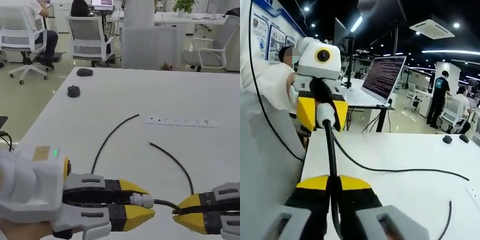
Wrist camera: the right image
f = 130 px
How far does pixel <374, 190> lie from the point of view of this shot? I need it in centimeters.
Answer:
around 31.9cm
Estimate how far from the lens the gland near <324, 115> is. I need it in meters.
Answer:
around 0.146m
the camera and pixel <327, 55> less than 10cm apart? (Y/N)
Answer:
N
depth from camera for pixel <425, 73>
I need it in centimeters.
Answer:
around 536.6cm
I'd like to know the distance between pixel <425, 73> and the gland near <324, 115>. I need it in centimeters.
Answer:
around 649.2cm
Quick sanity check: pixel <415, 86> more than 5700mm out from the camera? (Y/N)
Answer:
N
